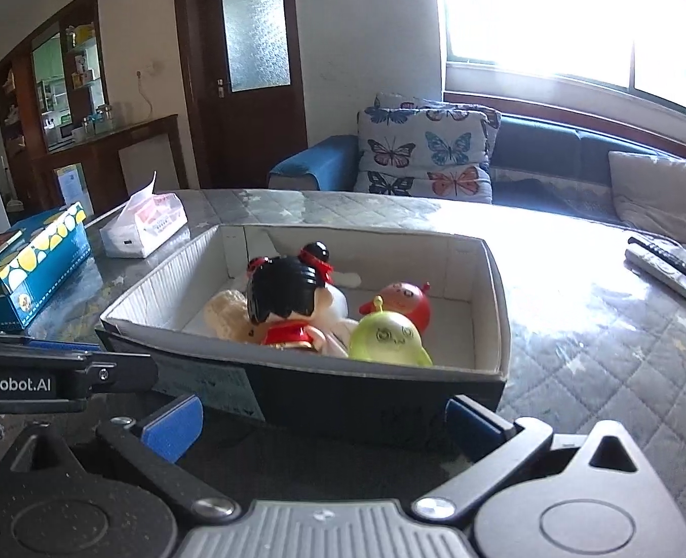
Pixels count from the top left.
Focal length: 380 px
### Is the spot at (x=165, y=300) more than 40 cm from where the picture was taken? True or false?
false

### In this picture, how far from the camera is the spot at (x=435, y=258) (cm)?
approximately 35.0 cm

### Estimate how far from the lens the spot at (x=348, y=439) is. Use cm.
approximately 22.6 cm

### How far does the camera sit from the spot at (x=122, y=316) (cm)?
approximately 25.8 cm

